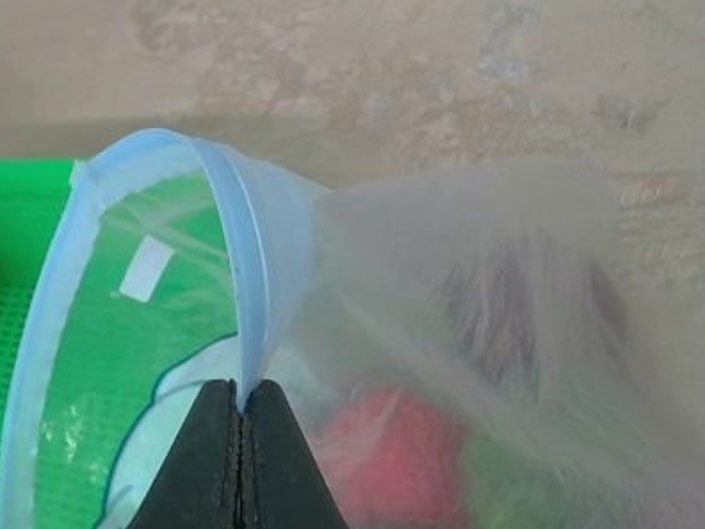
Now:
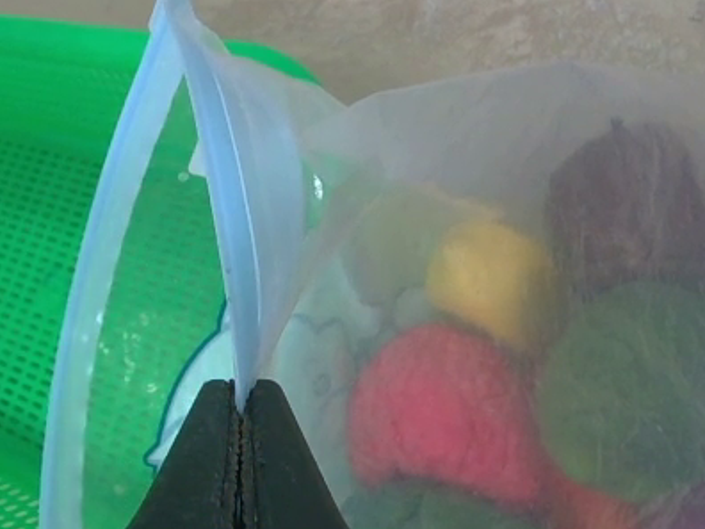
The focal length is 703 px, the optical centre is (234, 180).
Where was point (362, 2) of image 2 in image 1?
[310, 104]
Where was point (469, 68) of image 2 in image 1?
[406, 161]
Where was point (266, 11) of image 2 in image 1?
[224, 114]
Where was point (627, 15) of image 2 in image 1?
[539, 110]
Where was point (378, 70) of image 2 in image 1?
[326, 164]
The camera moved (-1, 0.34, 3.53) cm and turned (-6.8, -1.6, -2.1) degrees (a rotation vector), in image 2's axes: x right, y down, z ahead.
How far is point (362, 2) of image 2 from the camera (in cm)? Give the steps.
In image 1: (310, 104)
Lens distortion: small
Corrected for the turn = (310, 104) rotated by (6.8, 1.6, 2.1) degrees = (336, 21)
Disparity in x = 336 - 362 = -26 px
Pixels from centre = 336 - 234 = 102 px
Depth = (focal length * move right - pixels from centre * move ahead) / disparity = (703 * (-1) - 102 * 3.53) / (-26) = (-703 - 360.06) / (-26) = -1063.06 / (-26) = 40.9 cm
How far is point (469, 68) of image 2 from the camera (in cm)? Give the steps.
In image 1: (406, 161)
Lens distortion: small
Corrected for the turn = (406, 161) rotated by (6.8, 1.6, 2.1) degrees = (431, 83)
Disparity in x = 431 - 469 = -38 px
Pixels from centre = 431 - 234 = 197 px
Depth = (focal length * move right - pixels from centre * move ahead) / disparity = (703 * (-1) - 197 * 3.53) / (-38) = (-703 - 695.41) / (-38) = -1398.41 / (-38) = 36.8 cm
